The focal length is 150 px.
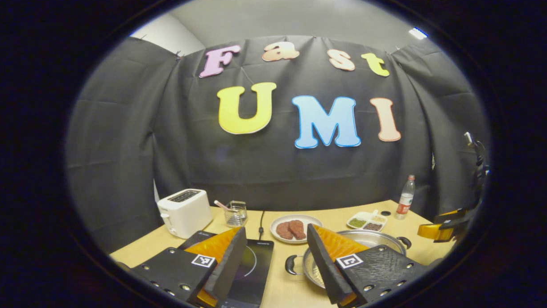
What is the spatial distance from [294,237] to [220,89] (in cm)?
96.6

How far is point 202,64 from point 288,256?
1.38 meters

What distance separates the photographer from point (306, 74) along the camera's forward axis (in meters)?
0.72

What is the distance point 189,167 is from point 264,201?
510 millimetres

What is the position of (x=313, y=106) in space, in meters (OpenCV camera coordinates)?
(0.216, -0.292, 0.718)

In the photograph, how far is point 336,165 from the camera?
0.72m

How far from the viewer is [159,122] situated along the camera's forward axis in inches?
30.41

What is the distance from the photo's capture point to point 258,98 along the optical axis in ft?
2.43

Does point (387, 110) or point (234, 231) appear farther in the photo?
point (387, 110)

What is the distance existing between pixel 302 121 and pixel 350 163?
1.215 ft

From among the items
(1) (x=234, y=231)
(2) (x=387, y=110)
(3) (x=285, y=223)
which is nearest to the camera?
(1) (x=234, y=231)

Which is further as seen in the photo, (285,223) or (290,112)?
(290,112)

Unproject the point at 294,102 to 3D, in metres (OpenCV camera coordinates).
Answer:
(0.113, -0.315, 0.723)

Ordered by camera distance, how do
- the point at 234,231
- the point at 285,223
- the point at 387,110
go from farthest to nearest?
the point at 387,110 > the point at 285,223 > the point at 234,231

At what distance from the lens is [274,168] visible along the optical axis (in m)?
0.74

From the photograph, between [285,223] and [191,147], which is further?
[191,147]

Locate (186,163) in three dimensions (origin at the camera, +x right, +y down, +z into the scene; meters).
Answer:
(-0.538, 0.061, 0.767)

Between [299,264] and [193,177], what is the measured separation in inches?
30.20

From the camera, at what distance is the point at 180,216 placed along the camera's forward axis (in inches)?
14.58

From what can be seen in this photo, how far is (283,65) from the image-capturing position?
74.2 centimetres

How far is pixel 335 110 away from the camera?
0.71m

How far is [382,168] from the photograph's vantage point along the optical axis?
0.68 metres

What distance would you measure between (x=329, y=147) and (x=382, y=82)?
724mm
